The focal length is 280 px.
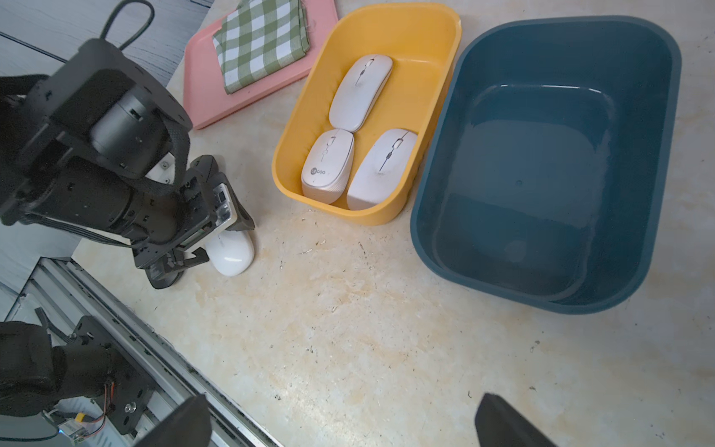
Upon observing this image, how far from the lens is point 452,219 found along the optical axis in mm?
300

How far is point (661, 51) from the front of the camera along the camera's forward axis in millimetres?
238

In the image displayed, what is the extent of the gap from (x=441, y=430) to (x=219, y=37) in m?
0.623

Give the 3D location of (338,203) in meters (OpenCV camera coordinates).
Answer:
(-0.025, -0.021, 0.347)

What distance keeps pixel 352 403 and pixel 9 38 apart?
28.05 inches

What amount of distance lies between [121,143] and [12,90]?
7.5 cm

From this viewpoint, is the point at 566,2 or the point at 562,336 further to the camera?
the point at 566,2

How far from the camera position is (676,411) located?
214 mm

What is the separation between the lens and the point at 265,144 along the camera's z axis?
1.375 feet

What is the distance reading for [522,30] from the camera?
0.279m

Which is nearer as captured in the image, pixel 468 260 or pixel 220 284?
pixel 468 260

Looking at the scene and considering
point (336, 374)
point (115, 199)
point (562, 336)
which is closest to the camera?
point (115, 199)

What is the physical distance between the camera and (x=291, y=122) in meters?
0.331

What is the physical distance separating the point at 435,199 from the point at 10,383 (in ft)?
1.499

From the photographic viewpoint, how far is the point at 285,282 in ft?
1.123

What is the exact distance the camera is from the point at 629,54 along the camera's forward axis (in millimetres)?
259

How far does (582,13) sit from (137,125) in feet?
1.464

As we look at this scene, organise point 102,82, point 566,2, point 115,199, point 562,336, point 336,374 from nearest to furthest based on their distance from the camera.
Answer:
point 102,82, point 115,199, point 562,336, point 336,374, point 566,2

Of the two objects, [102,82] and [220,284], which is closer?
[102,82]

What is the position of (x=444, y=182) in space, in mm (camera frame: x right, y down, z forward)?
(90, -39, 302)

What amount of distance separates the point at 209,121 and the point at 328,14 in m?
0.244

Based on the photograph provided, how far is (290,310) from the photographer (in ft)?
1.081

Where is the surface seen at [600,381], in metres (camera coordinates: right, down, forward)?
(0.196, 0.119, 0.231)
